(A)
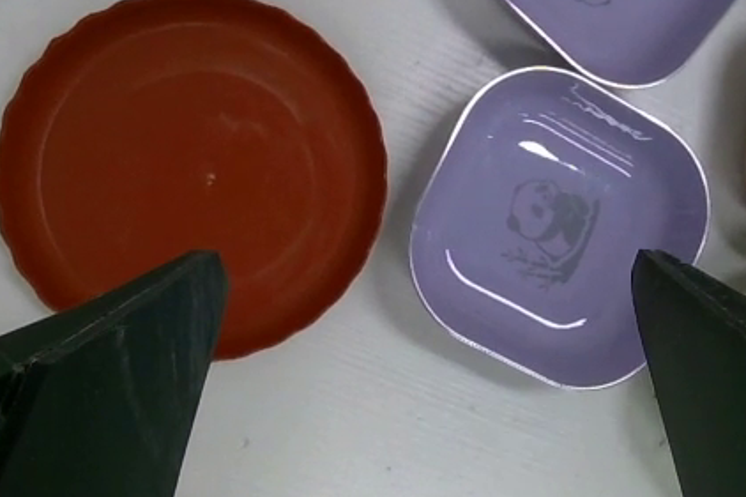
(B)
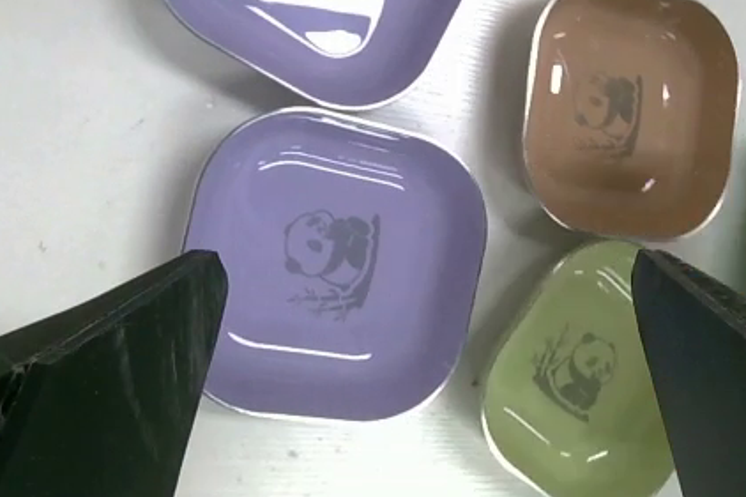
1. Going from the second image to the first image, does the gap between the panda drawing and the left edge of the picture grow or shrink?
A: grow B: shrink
A: grow
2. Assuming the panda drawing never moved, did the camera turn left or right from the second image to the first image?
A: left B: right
A: left
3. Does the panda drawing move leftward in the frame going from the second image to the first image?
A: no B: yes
A: no
